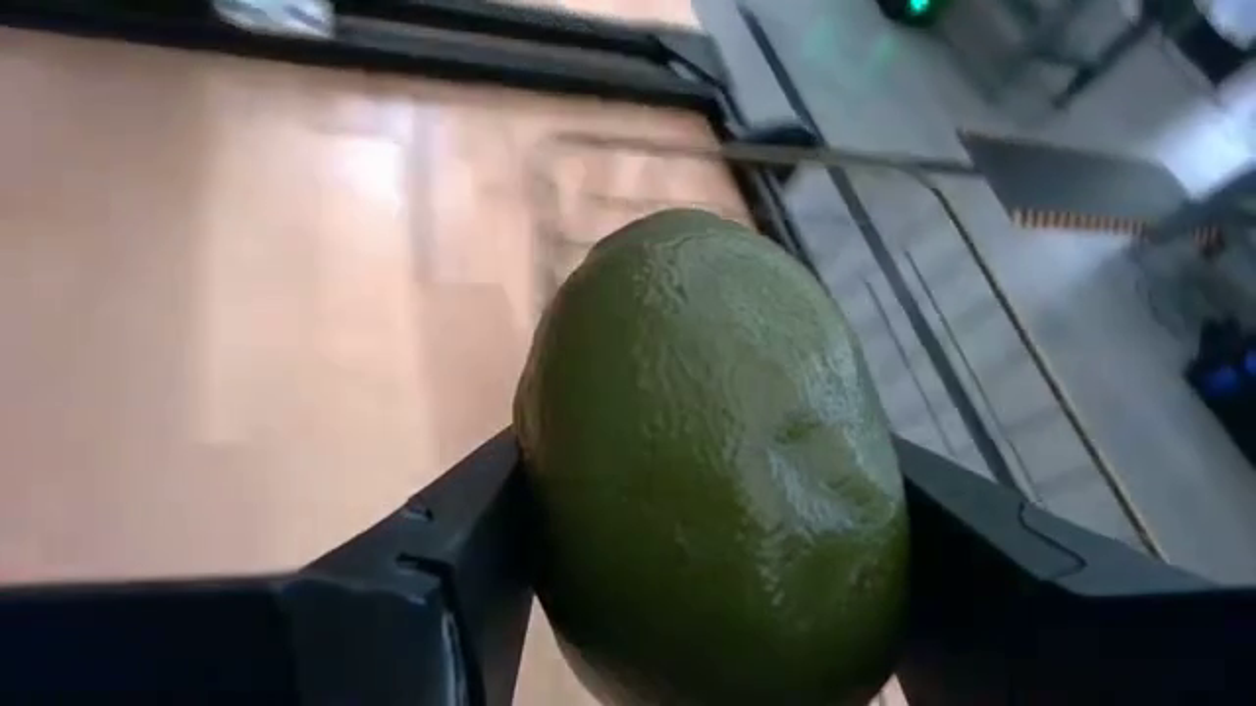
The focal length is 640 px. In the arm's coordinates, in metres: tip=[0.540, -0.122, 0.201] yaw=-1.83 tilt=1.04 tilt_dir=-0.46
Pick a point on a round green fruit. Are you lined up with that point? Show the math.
Round green fruit: pixel (717, 461)
Spot straight below the gripper: (685, 460)
Offset right in the image ≈ -0.011 m, ignoring height (the point only appears right of the landing spot because of the viewpoint)
Offset up in the image ≈ -0.017 m
Image right, in the arm's axes = (cos(yaw), sin(yaw)) = (cos(-1.83), sin(-1.83)) = (-0.256, -0.967)
Image up, in the arm's axes = (-sin(yaw), cos(yaw)) = (0.967, -0.256)
Move = offset right × image right + offset up × image up = -0.011 × (-0.256, -0.967) + (-0.017) × (0.967, -0.256) = (-0.014, 0.015) m
New position = tip + move = (0.540, -0.122) + (-0.014, 0.015) = (0.526, -0.107) m
Length of the move = √((-0.014)² + 0.015²) = 0.021 m
Lined up (within 0.02 m)? 0.021 ≥ 0.02, so no
